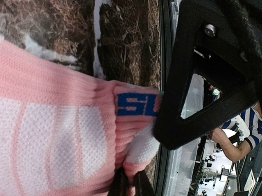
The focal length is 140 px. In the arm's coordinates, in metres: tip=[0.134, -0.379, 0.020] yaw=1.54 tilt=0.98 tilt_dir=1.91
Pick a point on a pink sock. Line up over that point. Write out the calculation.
Pink sock: at (61, 135)
Going straight down, the gripper lands at: (118, 167)
Gap right in the picture ≈ -0.044 m
Gap up in the picture ≈ 0.043 m
Picture right, in the arm's axes = (cos(yaw), sin(yaw)) = (cos(1.54), sin(1.54)) = (0.031, 1.000)
Picture up, in the arm's axes = (-sin(yaw), cos(yaw)) = (-1.000, 0.031)
Move = gap right × picture right + gap up × picture up = -0.044 × (0.031, 1.000) + 0.043 × (-1.000, 0.031) = (-0.044, -0.043) m
Target = tip + move = (0.134, -0.379) + (-0.044, -0.043) = (0.090, -0.422) m
Distance to move = √((-0.044)² + (-0.043)²) = 0.062 m
Lined up before the move (within 0.02 m)? 0.062 ≥ 0.02, so no
